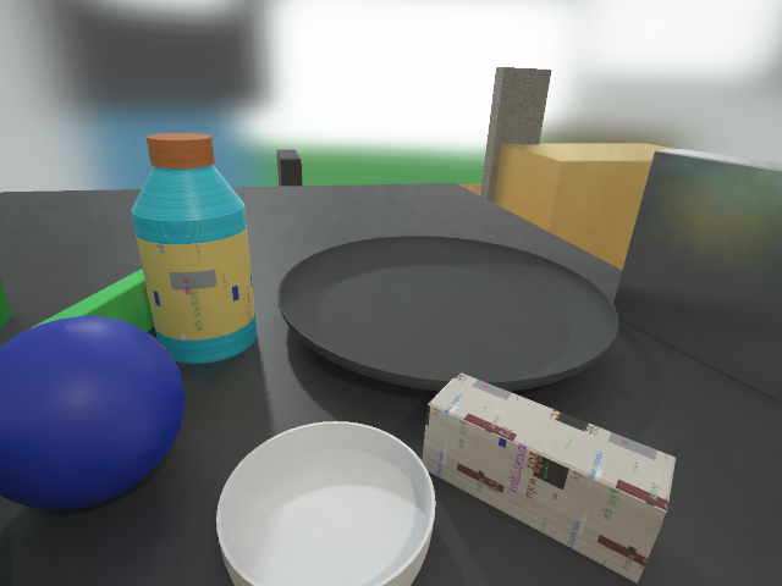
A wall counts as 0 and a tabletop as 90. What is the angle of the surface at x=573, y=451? 90°
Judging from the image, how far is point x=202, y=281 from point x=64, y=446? 11 centimeters
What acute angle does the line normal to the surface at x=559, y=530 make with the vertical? 90°
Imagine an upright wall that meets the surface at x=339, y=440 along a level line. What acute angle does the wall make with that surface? 5°
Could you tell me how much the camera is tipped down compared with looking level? 25°
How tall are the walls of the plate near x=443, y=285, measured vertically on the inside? 2 centimeters
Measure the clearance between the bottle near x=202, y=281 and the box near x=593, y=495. 13 centimeters
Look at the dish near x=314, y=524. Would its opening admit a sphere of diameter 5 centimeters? Yes
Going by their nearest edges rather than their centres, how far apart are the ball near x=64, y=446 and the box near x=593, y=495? 9 centimeters
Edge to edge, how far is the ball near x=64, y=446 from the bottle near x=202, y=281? 5 centimeters
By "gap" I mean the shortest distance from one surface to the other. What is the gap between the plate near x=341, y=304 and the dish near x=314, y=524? 3 centimeters
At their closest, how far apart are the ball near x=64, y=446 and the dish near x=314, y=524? 3 centimeters
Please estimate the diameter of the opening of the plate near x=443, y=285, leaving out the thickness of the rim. 22 centimeters
